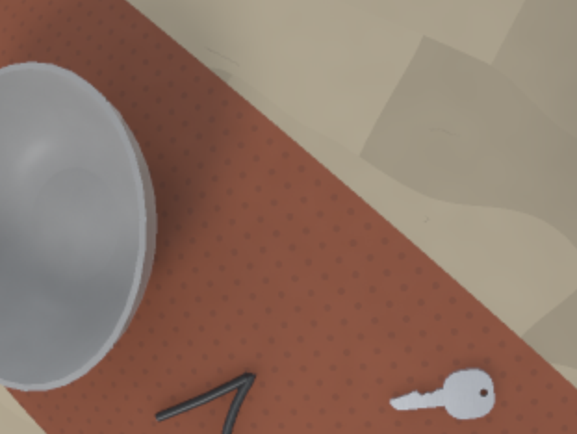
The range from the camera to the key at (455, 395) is 24 centimeters.
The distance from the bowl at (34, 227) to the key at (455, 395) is 23 centimeters.
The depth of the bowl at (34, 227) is 30 centimeters.
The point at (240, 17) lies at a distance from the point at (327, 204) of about 10 centimeters.
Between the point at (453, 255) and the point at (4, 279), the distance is 23 centimeters.
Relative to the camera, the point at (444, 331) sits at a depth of 25 centimeters.
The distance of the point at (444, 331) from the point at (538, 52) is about 13 centimeters.
